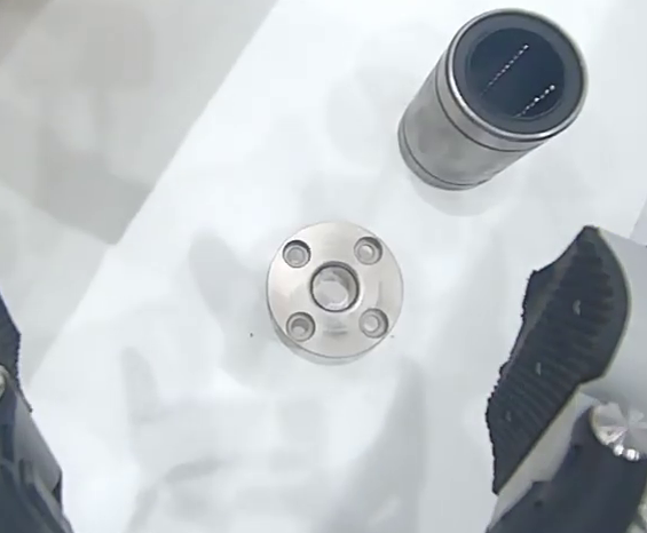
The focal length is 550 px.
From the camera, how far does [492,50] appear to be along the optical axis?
20.6 cm

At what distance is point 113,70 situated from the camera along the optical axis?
25.2cm

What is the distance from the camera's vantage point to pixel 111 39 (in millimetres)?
253

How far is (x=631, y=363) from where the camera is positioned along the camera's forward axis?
3.24 inches

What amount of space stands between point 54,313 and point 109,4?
155 mm

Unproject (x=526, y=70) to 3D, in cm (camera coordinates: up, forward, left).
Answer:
(7.5, 21.1, -7.7)

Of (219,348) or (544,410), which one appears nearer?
(544,410)

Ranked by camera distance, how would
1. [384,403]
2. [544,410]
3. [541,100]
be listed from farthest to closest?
1. [384,403]
2. [541,100]
3. [544,410]

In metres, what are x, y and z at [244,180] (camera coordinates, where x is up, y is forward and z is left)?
(0.040, 0.252, 0.038)

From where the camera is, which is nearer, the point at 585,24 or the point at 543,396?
the point at 543,396

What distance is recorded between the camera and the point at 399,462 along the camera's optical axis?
0.24m

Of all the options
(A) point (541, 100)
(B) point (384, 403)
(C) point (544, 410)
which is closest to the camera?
(C) point (544, 410)

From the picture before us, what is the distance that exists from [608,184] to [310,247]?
0.483 ft

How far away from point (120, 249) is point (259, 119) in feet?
0.29

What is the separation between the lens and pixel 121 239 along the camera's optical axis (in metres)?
0.24

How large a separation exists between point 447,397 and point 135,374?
0.14 meters

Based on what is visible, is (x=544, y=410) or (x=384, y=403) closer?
(x=544, y=410)

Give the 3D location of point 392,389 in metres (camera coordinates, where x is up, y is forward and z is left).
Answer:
(-0.054, 0.248, -0.029)

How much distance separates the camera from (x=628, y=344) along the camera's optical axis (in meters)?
0.08

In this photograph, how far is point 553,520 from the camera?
73mm

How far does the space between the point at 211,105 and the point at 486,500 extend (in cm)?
21.6

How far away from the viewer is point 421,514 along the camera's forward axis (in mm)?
243

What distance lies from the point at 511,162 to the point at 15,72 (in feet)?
0.76
